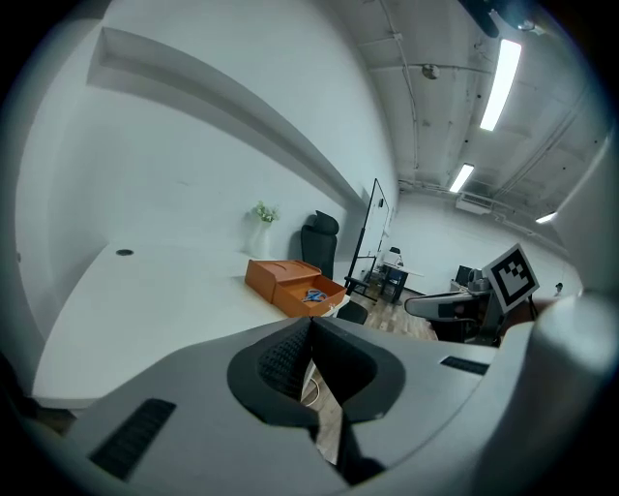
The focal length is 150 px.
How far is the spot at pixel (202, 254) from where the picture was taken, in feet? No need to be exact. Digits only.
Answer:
2
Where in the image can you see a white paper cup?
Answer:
Not in the image
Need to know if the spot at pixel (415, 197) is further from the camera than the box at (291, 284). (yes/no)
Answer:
Yes
